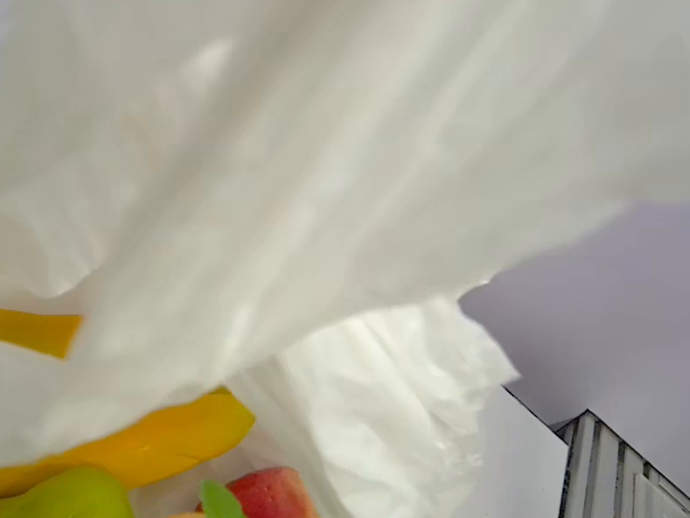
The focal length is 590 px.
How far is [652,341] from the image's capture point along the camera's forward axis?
61.6cm

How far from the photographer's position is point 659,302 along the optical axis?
23.67 inches

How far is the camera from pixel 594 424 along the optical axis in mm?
658

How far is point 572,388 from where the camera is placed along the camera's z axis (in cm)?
66.3

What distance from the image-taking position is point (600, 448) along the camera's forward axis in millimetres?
636

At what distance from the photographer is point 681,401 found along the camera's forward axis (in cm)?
62.6
